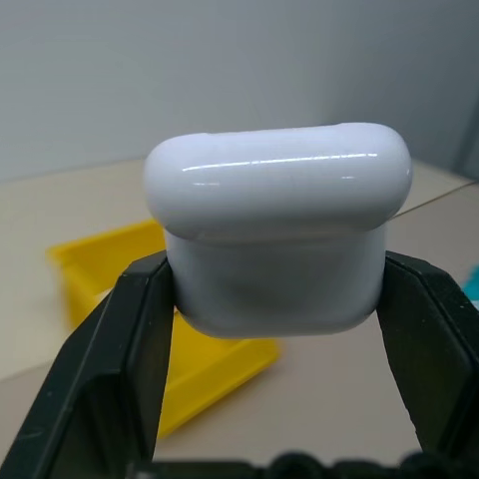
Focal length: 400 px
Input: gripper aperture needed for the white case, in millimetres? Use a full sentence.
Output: The physical width of the white case comes out to 44 mm.
